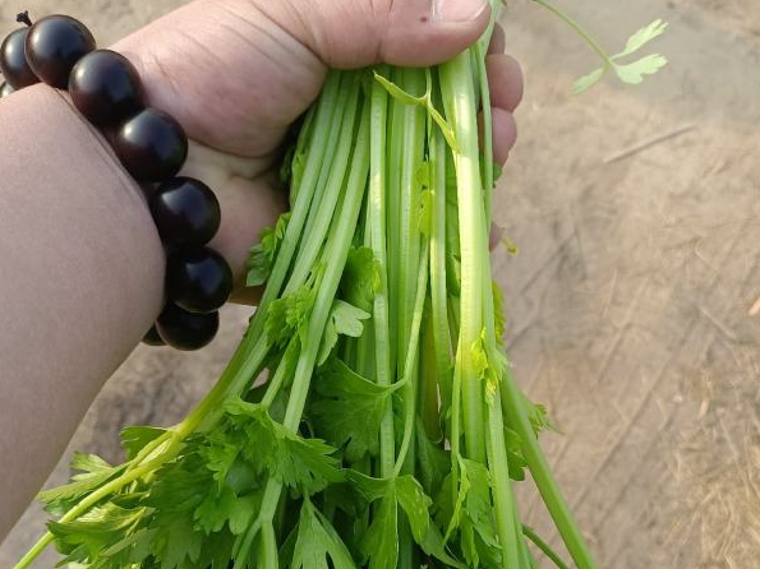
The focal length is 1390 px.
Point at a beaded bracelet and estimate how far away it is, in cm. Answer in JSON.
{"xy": [139, 156], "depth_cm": 29.8}
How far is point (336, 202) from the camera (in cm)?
30.7
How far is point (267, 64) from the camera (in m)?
0.31
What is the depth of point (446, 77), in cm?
31.6
